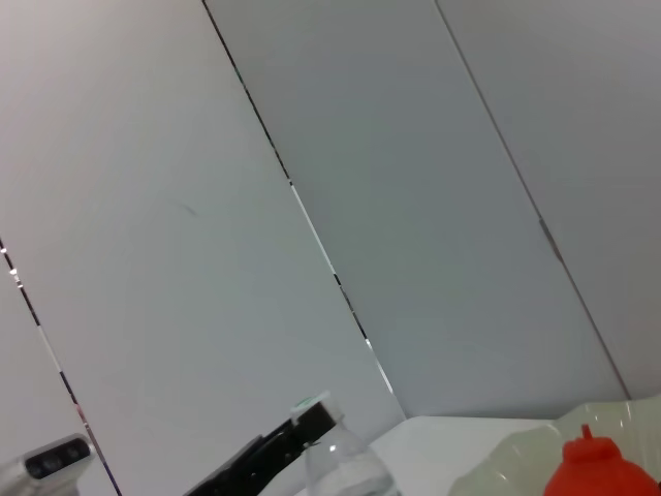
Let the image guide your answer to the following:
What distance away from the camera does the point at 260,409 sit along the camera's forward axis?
0.92 metres

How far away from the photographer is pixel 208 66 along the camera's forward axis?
38.44 inches

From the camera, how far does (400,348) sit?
97.0 centimetres

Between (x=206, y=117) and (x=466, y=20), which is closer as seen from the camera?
(x=466, y=20)

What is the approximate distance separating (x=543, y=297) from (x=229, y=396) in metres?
0.46

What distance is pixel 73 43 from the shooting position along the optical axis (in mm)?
890

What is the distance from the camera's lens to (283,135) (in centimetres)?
99.0

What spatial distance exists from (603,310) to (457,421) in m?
0.32

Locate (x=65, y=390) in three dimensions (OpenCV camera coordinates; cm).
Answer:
(-34.8, 18.0, 80.9)

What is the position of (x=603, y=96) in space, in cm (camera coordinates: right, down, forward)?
(23.2, -13.4, 55.1)

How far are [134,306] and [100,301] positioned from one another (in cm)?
4.4

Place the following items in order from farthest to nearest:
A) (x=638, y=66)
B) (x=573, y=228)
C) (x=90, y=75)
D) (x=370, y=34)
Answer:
(x=90, y=75) > (x=370, y=34) > (x=573, y=228) > (x=638, y=66)

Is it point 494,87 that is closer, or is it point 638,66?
point 638,66

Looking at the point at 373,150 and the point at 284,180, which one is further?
the point at 284,180

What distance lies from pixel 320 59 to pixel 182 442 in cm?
55.5

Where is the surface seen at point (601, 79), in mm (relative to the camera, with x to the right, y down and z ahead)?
(229, -148, 547)

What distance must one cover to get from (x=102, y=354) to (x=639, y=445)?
0.64 metres

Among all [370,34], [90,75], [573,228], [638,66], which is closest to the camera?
[638,66]

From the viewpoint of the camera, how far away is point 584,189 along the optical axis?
1.991 ft

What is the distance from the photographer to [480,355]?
828 mm

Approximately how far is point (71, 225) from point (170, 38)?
1.072 feet

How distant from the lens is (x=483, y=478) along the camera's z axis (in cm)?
53.3

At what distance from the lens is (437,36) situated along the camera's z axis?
0.68 meters
